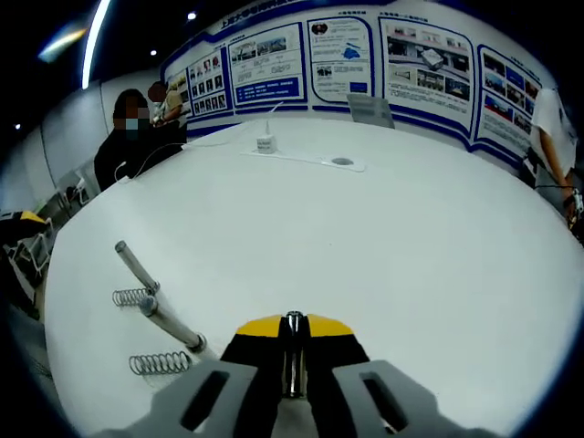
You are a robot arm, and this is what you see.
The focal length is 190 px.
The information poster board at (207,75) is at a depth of 214.3cm.
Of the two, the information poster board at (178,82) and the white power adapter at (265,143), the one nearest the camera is the white power adapter.
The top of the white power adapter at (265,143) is 4.1cm above the table.
